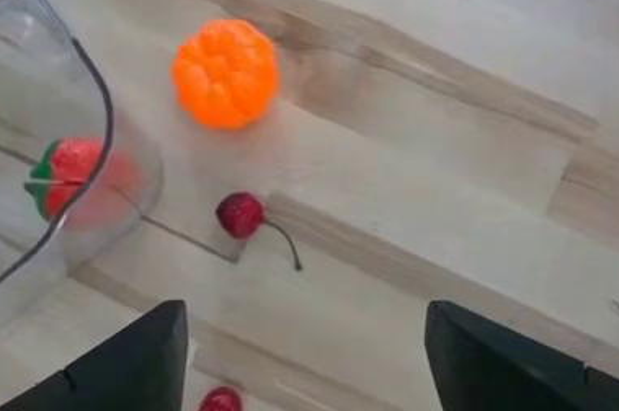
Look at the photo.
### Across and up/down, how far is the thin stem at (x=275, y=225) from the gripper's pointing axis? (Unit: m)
left: 0.010, down: 0.036

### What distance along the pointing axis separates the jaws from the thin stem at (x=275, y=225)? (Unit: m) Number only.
0.163

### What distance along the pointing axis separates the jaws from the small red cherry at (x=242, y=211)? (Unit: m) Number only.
0.150

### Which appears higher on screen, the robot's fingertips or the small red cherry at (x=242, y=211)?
the small red cherry at (x=242, y=211)

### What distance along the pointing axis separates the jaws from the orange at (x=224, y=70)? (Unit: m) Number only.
0.159

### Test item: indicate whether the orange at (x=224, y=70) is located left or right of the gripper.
left

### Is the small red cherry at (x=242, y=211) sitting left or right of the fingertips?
left

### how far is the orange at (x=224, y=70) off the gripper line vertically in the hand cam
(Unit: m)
up: 0.040

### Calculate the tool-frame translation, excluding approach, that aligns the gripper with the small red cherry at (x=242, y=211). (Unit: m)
left: 0.026, down: 0.024

